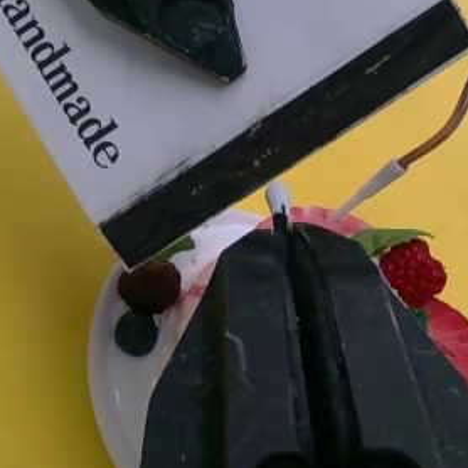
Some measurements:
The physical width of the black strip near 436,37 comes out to 1.0 cm.
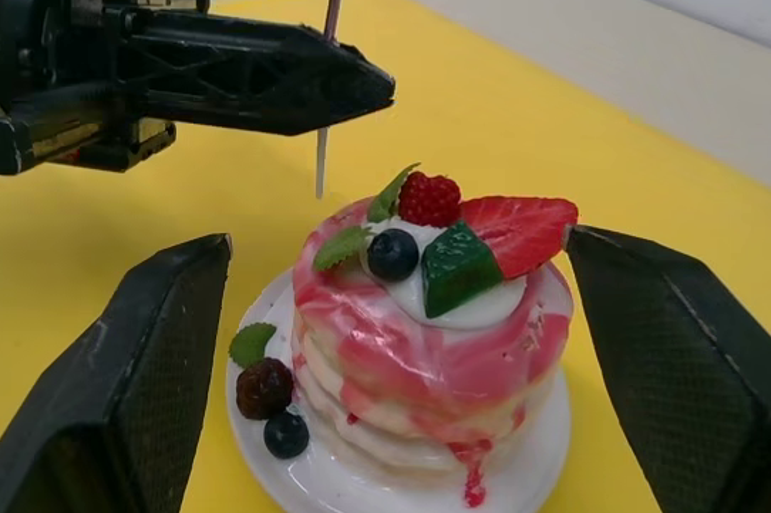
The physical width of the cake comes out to 7.7 cm.
